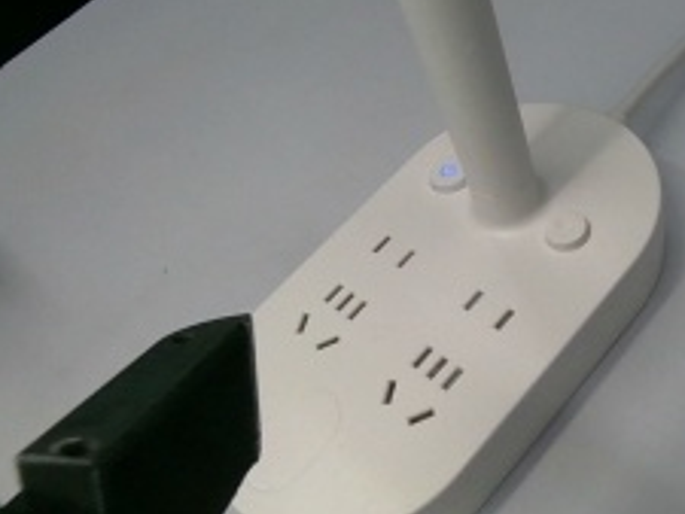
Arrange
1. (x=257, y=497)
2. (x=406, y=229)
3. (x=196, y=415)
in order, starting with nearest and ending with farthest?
1. (x=196, y=415)
2. (x=257, y=497)
3. (x=406, y=229)

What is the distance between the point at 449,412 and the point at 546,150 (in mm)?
102

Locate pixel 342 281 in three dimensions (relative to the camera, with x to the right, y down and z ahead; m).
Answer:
(0.001, 0.009, 0.230)

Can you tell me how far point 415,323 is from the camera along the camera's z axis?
0.678 ft

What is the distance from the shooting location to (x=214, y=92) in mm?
395

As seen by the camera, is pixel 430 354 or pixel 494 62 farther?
pixel 430 354

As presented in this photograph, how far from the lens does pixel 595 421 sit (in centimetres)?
19.4

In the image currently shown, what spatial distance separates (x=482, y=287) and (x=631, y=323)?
0.176 feet

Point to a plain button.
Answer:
[567,229]

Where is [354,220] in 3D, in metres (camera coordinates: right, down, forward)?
(0.006, -0.013, 0.245)

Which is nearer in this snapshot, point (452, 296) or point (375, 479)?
point (375, 479)

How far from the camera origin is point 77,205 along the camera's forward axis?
383mm

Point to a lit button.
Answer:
(446, 174)

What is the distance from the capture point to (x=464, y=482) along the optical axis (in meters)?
0.177

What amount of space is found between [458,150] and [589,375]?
0.274ft

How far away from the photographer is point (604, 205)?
0.204m

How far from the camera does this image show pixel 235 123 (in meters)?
0.369

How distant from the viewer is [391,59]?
347 mm

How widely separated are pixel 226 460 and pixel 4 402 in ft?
0.863
